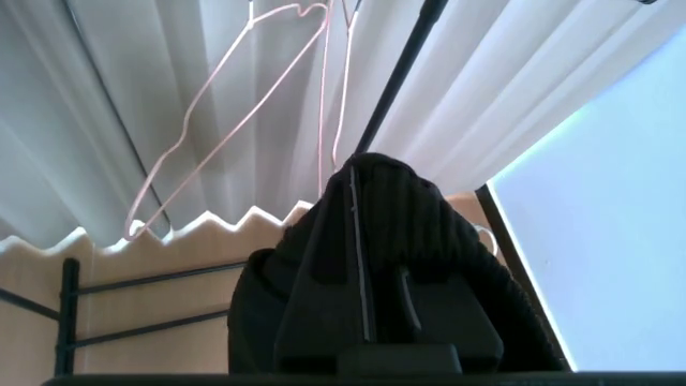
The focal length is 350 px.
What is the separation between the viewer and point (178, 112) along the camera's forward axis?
82.8cm

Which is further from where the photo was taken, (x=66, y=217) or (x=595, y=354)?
(x=595, y=354)

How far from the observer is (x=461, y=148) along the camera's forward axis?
132.3cm

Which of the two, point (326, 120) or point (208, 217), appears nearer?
point (326, 120)

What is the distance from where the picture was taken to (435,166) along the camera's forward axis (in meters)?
1.421

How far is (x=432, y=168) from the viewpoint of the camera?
1437mm

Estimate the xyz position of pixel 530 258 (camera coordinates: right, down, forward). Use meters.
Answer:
(0.826, 0.291, 1.524)

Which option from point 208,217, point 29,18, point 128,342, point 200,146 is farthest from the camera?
point 208,217

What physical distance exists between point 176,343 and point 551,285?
1.449 meters

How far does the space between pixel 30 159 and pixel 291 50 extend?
63.6cm

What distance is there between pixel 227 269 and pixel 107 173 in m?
0.545

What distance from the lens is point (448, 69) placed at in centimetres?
90.3

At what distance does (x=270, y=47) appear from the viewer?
73.6 centimetres

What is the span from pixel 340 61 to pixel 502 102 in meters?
0.571

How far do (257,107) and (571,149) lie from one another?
1138 millimetres

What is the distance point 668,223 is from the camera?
1031 mm

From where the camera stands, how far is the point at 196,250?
4.358 feet

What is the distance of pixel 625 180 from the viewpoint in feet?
3.713

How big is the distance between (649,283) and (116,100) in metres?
1.544

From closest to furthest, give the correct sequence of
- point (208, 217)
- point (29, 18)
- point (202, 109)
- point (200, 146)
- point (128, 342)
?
point (29, 18)
point (202, 109)
point (200, 146)
point (128, 342)
point (208, 217)

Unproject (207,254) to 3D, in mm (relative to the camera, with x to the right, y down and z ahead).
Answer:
(-506, 236, 1327)

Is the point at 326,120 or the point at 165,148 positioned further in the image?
the point at 326,120

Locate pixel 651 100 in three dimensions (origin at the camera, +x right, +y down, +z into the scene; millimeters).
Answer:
(928, -275, 1042)
